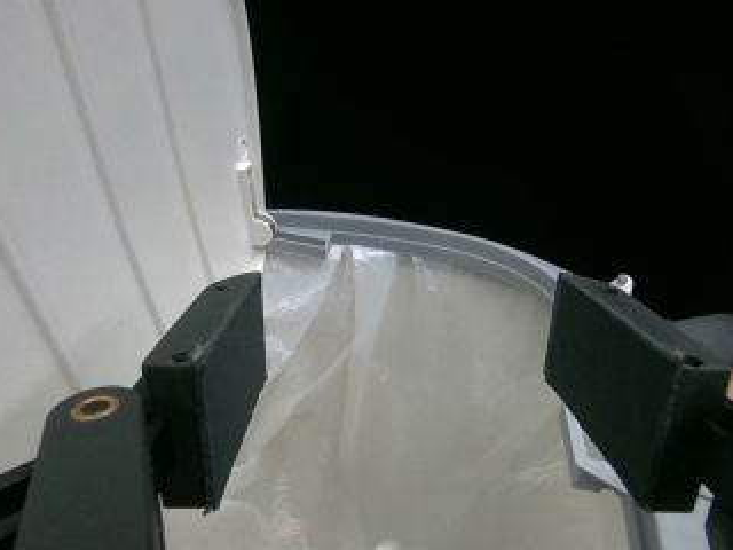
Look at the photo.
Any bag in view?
yes
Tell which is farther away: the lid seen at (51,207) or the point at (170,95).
the point at (170,95)
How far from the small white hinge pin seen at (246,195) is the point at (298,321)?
about 5.7cm
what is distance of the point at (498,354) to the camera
about 21.8cm
